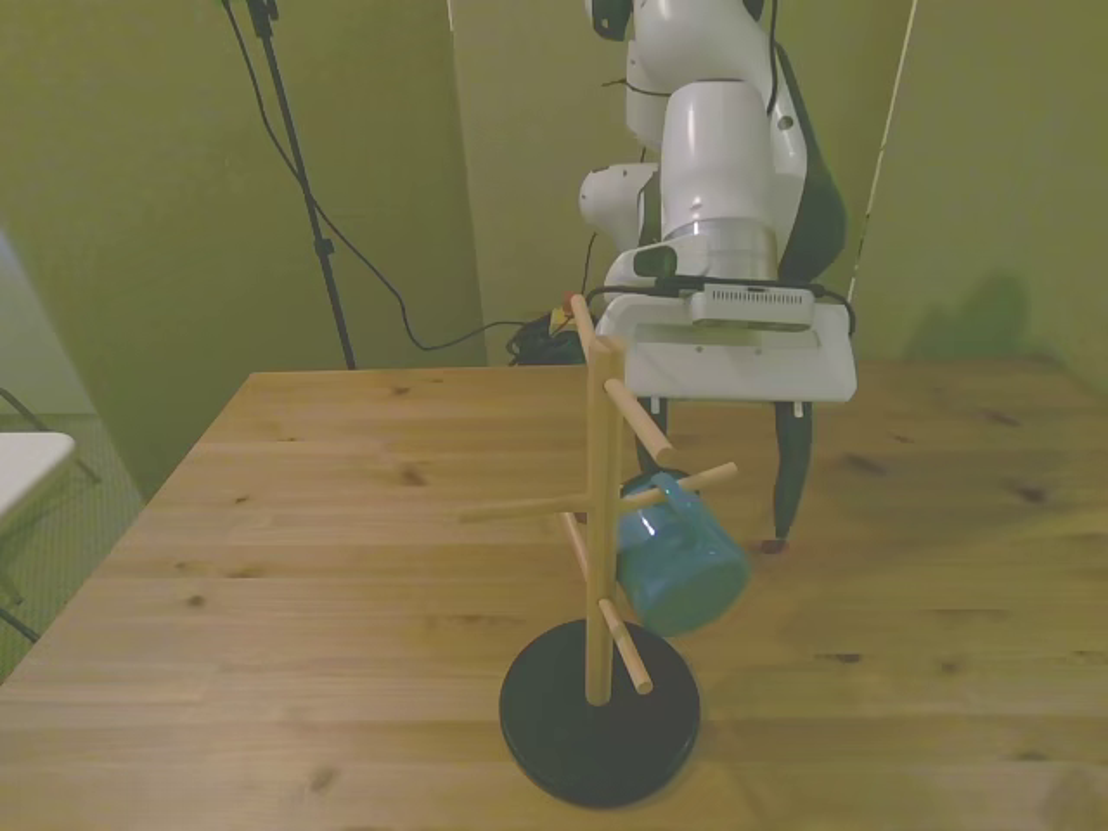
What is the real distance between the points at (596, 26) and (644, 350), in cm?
53.7
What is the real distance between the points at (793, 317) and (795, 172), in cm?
17.0
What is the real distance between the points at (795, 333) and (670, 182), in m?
0.148
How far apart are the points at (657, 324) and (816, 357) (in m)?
0.121
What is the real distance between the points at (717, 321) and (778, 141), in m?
0.236
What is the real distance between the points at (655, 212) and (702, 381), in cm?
16.3
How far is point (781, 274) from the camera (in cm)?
60.0
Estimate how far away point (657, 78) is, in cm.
69.3
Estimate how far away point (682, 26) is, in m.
0.640
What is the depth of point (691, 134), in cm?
50.6
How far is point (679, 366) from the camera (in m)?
0.489
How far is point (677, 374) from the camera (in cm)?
48.7
